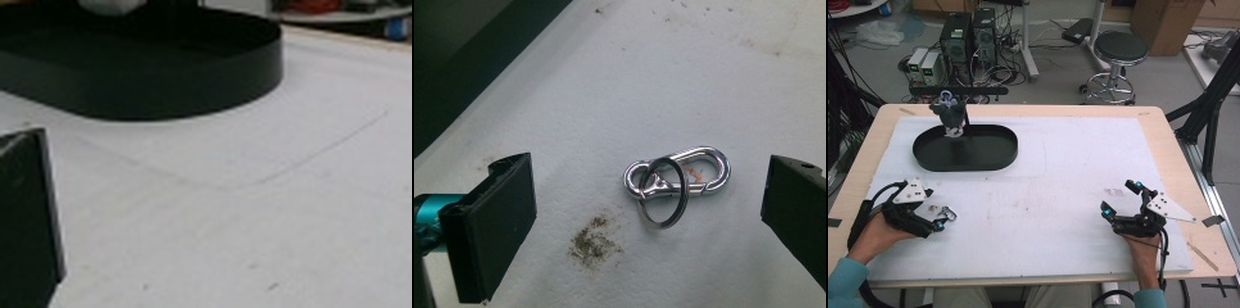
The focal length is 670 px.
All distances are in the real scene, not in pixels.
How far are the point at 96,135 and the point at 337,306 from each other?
202 mm

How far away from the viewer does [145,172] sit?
0.33m

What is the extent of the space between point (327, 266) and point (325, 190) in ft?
0.20

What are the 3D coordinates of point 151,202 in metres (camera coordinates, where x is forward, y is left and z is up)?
(0.296, 0.023, -0.021)

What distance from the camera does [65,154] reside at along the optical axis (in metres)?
0.36

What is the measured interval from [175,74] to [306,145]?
8.9 centimetres

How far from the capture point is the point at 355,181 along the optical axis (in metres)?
0.29

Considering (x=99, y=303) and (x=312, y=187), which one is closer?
(x=99, y=303)

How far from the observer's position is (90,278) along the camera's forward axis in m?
0.25

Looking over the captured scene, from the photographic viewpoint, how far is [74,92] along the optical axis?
402mm

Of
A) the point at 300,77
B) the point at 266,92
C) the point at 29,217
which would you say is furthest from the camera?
the point at 300,77

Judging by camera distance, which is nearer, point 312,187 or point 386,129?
point 312,187

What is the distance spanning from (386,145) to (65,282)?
0.17 metres

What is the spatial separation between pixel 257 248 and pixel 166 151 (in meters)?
0.11

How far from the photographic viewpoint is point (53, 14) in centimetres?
62.1

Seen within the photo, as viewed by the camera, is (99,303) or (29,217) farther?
(99,303)

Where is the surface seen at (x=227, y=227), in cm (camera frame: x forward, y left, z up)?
(26.9, -1.0, -2.9)

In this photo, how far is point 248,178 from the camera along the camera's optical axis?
0.31 m

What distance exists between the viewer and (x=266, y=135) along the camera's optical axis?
13.95 inches

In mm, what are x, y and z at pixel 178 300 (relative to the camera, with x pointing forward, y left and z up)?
(229, 8, -49)

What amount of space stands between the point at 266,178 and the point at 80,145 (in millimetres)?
114

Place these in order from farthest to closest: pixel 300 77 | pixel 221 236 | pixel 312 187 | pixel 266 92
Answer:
pixel 300 77, pixel 266 92, pixel 312 187, pixel 221 236

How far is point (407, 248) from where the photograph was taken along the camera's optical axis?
0.24m
